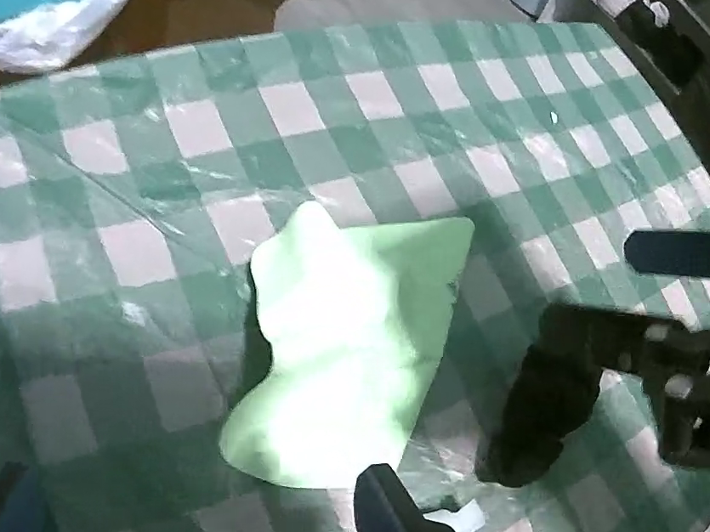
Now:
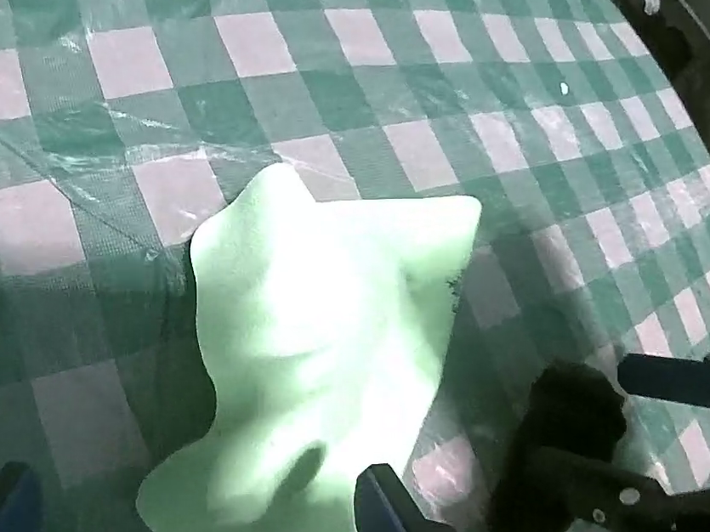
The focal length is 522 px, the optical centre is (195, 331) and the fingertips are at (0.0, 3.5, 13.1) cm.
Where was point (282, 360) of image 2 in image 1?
[318, 340]
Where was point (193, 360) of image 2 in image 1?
[257, 344]
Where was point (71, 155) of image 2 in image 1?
[161, 200]
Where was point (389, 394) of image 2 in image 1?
[400, 370]
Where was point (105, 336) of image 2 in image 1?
[193, 327]
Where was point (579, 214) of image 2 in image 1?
[566, 224]
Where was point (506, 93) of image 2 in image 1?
[499, 128]
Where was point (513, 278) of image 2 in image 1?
[504, 279]
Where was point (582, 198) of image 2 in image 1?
[570, 211]
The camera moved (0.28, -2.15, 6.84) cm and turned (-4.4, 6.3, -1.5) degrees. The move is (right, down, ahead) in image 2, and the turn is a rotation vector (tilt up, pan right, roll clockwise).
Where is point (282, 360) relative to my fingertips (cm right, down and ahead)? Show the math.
Same point in image 1: (318, 340)
Lens distortion: small
Corrected for the turn = (318, 340) rotated by (4.4, -6.3, 1.5) degrees = (259, 302)
Shift in y = 302 - 360 = -58 px
Pixels from centre = 302 - 331 = -29 px
Depth = (focal length × move down - pixels from centre × move ahead) / shift = (522 × (-2.15) - (-29) × 6.84) / (-58) = (-1122.3 - (-198.36)) / (-58) = -923.94 / (-58) = 15.9 cm
Right of the camera = (x - centre x) × depth / focal length = (282 - 195) × 15.9 / 522 = 2.6 cm
Down from the camera = (y - centre y) × depth / focal length = (360 - 331) × 15.9 / 522 = 0.9 cm
From the fingertips = (right, down, depth) - fingertips = (2.6, 0.9, 15.9) - (0.0, 3.5, 13.1) = (2.6, -2.6, 2.8) cm
Between the fingers? no
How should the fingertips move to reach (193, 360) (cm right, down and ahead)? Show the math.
Same point in image 1: (257, 344)
Lens distortion: small
Corrected for the turn = (257, 344) rotated by (4.4, -6.3, 1.5) degrees = (199, 305)
Shift in y = 305 - 360 = -55 px
Pixels from centre = 305 - 331 = -26 px
Depth = (focal length × move down - pixels from centre × move ahead) / shift = (522 × (-2.15) - (-26) × 6.84) / (-55) = (-1122.3 - (-177.84)) / (-55) = -944.46 / (-55) = 17.2 cm
Right of the camera = (x - centre x) × depth / focal length = (193 - 195) × 17.2 / 522 = -0.1 cm
Down from the camera = (y - centre y) × depth / focal length = (360 - 331) × 17.2 / 522 = 1.0 cm
From the fingertips = (right, down, depth) - fingertips = (-0.1, 1.0, 17.2) - (0.0, 3.5, 13.1) = (-0.1, -2.5, 4.1) cm
Between the fingers? no
